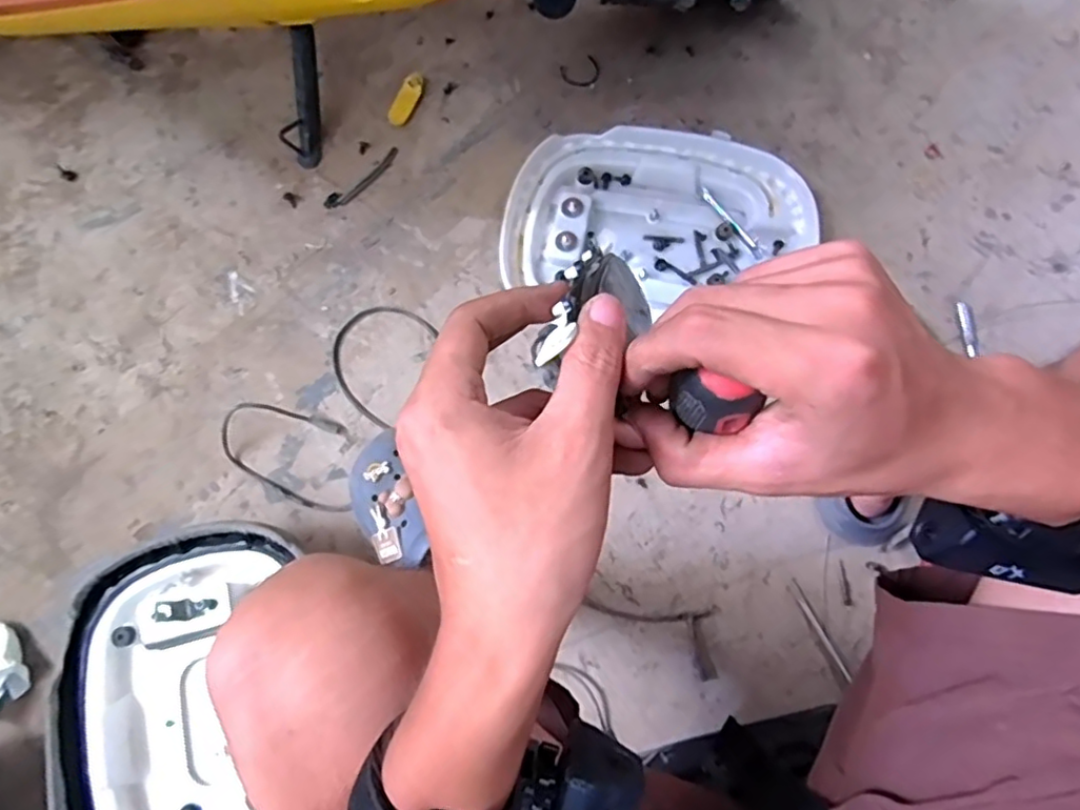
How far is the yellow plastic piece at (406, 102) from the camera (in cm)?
85.2
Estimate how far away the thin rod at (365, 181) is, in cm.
83.5
